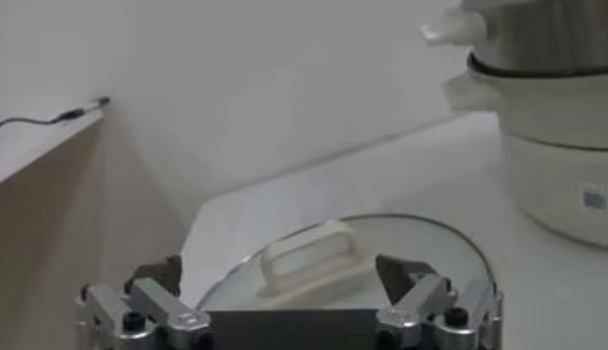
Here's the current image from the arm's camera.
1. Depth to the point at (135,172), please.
796 mm
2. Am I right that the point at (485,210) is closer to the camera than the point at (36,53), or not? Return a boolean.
True
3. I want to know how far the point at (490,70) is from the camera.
408 mm
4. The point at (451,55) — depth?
733 mm
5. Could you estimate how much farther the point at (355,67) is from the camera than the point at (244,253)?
155 mm
